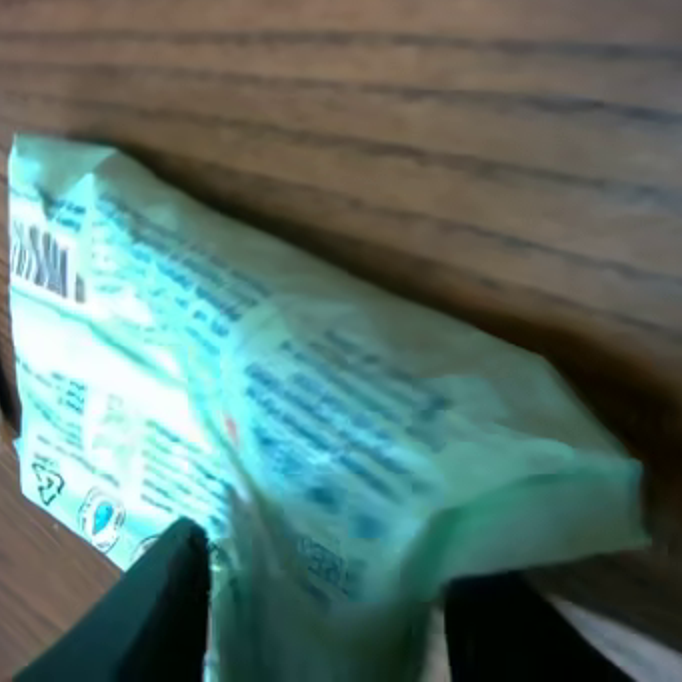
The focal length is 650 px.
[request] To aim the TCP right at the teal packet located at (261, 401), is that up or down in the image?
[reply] Nudge it up.
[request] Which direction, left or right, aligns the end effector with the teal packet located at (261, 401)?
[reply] Should be left.
